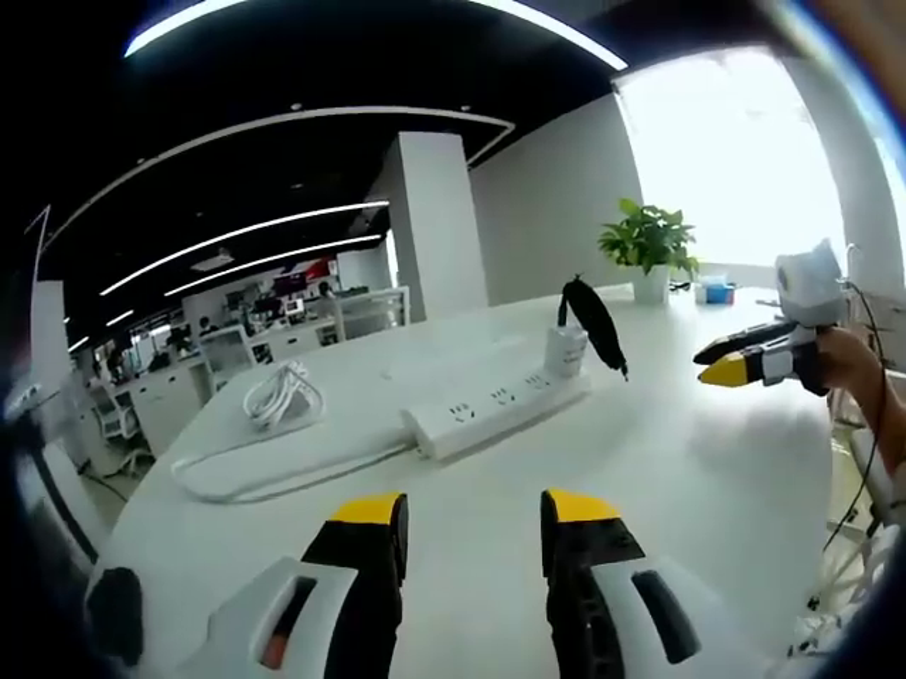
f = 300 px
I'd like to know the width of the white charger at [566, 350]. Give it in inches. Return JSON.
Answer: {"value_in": 1.6}
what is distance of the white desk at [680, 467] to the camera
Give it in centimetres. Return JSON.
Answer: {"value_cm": 17.2}
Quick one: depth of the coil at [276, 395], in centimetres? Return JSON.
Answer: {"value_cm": 36.7}
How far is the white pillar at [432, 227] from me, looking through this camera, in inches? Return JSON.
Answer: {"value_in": 121.1}
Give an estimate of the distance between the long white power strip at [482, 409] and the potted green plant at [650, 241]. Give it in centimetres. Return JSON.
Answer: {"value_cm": 86.7}
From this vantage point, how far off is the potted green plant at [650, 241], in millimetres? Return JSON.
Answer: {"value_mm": 771}
